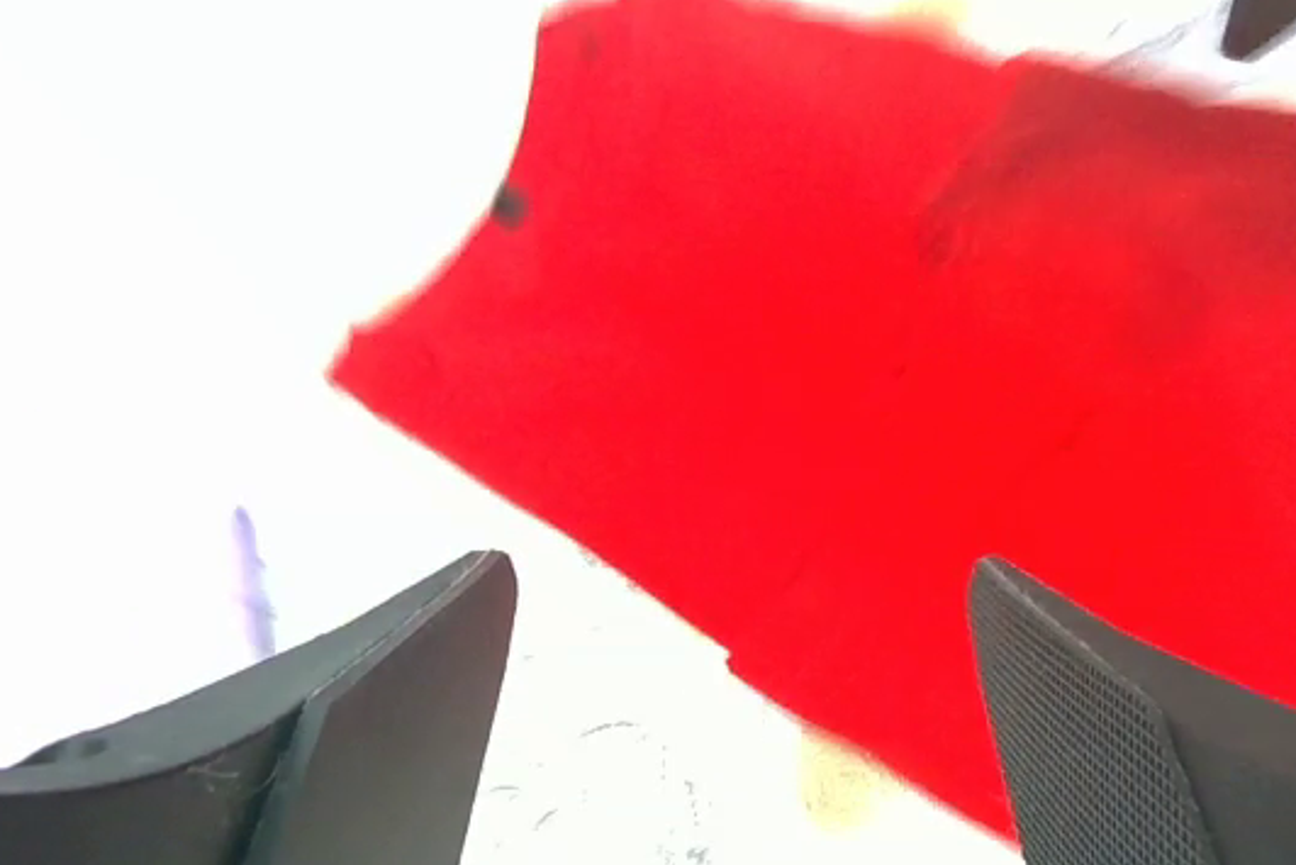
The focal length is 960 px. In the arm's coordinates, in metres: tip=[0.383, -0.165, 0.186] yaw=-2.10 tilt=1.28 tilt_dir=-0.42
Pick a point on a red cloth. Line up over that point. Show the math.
Red cloth: at (846, 310)
Where the gripper would land: (911, 709)
Offset right in the image: about -0.014 m
Offset up in the image: about 0.138 m
Image right, in the arm's axes = (cos(yaw), sin(yaw)) = (cos(-2.10), sin(-2.10)) = (-0.505, -0.863)
Image up, in the arm's axes = (-sin(yaw), cos(yaw)) = (0.863, -0.505)
Move = offset right * image right + offset up * image up = -0.014 * (-0.505, -0.863) + 0.138 * (0.863, -0.505) = (0.126, -0.058) m
New position = tip + move = (0.383, -0.165) + (0.126, -0.058) = (0.509, -0.223) m
Distance to move = sqrt(0.126^2 + (-0.058)^2) = 0.139 m
Lined up before moving (within 0.02 m)? 0.139 >= 0.02, so no
